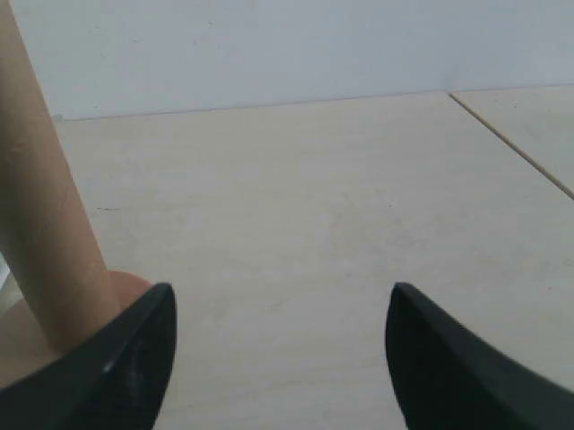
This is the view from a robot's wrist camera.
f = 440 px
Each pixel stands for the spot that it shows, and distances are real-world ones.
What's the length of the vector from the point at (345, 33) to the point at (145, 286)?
Straight line: 0.471 m.
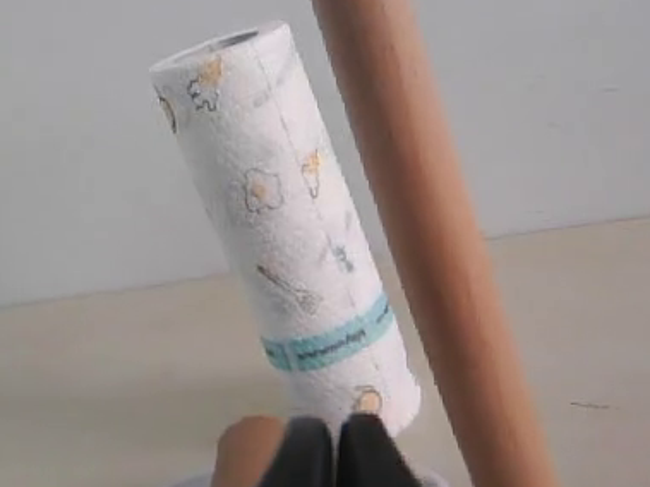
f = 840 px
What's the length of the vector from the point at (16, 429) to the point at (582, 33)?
Straight line: 0.538 m.
